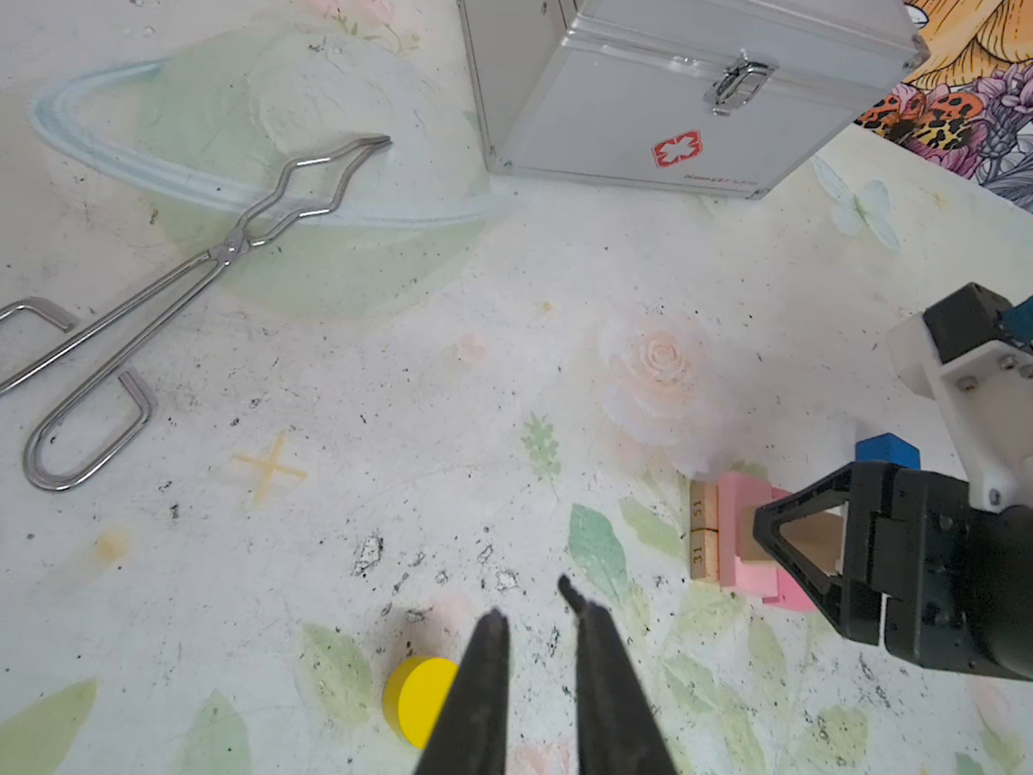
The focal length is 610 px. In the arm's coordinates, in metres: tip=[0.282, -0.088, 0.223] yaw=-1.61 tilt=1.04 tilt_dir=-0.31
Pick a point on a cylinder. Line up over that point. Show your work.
Cylinder: pixel (421, 694)
Where the gripper would land: (337, 664)
Gap right in the picture ≈ 0.030 m
Gap up in the picture ≈ -0.010 m
Picture right, in the arm's axes = (cos(yaw), sin(yaw)) = (cos(-1.61), sin(-1.61)) = (-0.039, -0.999)
Picture up, in the arm's axes = (-sin(yaw), cos(yaw)) = (0.999, -0.039)
Move = gap right × picture right + gap up × picture up = 0.030 × (-0.039, -0.999) + (-0.010) × (0.999, -0.039) = (-0.011, -0.030) m
Goal = tip + move = (0.282, -0.088) + (-0.011, -0.030) = (0.271, -0.118) m
Distance to move = √((-0.011)² + (-0.030)²) = 0.032 m
Already lined up (within 0.02 m)? 0.032 ≥ 0.02, so no
